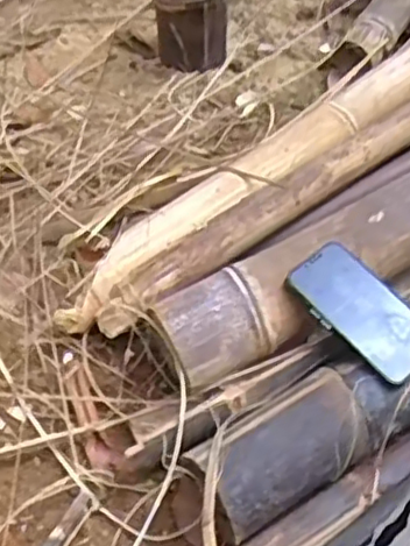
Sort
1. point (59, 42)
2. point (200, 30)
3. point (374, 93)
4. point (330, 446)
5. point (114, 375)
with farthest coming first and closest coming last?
point (59, 42)
point (200, 30)
point (374, 93)
point (114, 375)
point (330, 446)

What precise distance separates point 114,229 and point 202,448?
333mm

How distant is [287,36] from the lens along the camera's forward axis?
3.673 ft

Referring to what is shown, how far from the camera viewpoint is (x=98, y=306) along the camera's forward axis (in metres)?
0.77

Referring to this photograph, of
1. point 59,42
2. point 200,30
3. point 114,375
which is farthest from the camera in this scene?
point 59,42

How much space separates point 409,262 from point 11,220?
17.53 inches

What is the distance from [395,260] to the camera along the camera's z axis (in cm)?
74.9

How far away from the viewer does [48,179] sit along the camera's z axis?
0.93 metres

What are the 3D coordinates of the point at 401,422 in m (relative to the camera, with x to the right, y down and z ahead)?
(0.179, 0.136, 0.677)

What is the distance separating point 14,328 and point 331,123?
419mm

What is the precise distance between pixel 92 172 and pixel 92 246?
0.12 metres

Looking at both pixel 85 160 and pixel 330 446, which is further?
pixel 85 160

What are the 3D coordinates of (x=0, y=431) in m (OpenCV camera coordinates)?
(-0.195, 0.152, 0.747)

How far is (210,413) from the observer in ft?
2.21

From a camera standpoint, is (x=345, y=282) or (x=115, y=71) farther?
(x=115, y=71)

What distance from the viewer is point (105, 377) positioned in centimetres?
76.1

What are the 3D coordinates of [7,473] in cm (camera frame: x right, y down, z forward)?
(-18.3, 18.7, 72.5)

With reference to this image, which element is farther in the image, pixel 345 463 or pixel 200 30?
pixel 200 30

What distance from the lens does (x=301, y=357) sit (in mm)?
717

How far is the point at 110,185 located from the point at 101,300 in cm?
20.6

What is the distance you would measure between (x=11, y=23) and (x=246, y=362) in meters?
0.75

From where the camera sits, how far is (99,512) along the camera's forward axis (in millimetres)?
701

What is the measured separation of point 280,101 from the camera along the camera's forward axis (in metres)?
1.01
